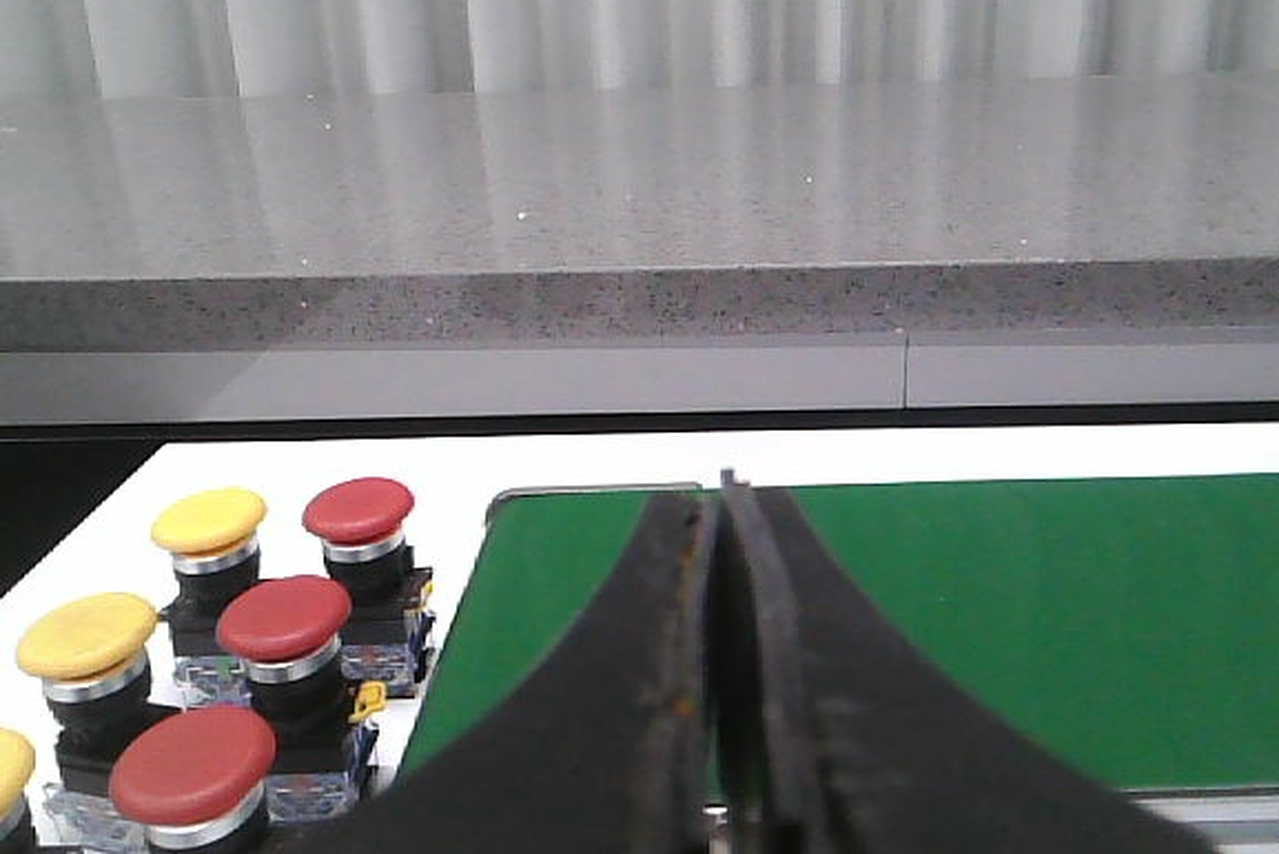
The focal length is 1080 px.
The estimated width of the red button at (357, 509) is 3.6 centimetres.
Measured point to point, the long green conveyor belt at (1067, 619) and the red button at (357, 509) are 24.2 centimetres apart.
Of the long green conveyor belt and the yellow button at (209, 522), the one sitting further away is the yellow button.
